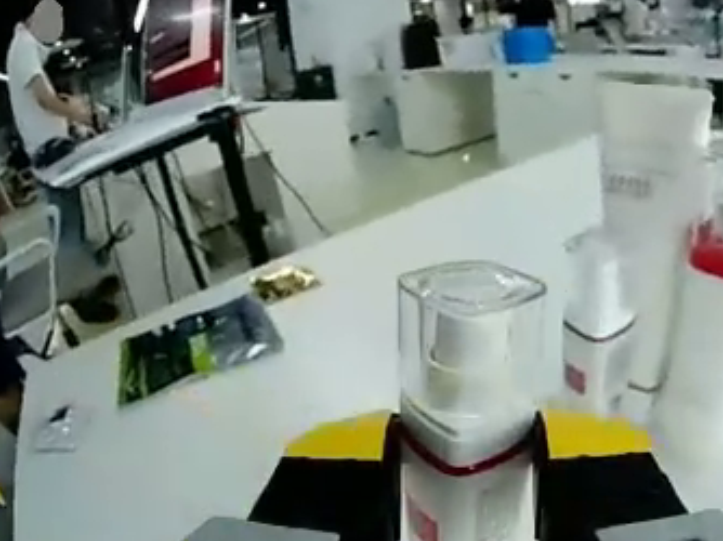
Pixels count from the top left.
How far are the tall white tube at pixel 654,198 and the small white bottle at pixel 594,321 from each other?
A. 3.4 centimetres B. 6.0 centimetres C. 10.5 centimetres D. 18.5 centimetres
B. 6.0 centimetres
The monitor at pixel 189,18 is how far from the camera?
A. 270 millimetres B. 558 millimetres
B. 558 millimetres
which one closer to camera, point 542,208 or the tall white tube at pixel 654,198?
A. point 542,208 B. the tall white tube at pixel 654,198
B. the tall white tube at pixel 654,198
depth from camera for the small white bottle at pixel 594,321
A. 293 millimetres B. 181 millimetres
B. 181 millimetres
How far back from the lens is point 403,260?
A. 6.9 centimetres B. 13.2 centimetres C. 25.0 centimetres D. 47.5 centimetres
D. 47.5 centimetres
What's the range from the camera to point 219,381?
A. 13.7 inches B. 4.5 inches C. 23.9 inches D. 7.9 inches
A. 13.7 inches
